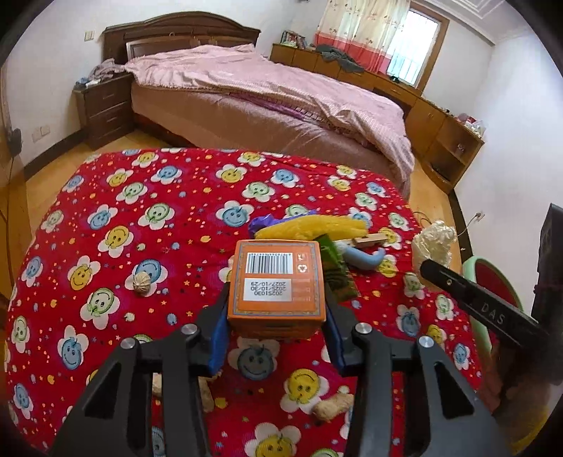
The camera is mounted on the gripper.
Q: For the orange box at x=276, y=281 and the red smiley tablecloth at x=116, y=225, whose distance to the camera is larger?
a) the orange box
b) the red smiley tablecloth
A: b
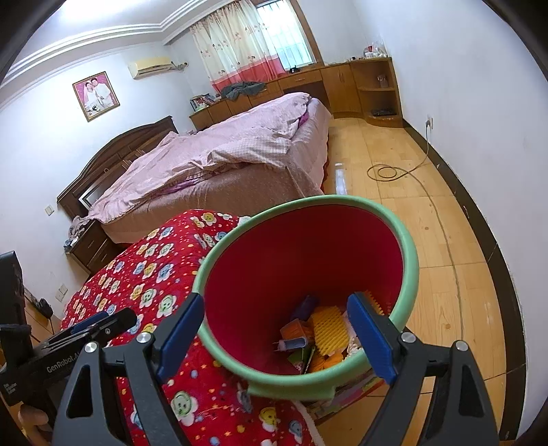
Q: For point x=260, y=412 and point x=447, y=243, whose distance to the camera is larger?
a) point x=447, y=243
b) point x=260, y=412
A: a
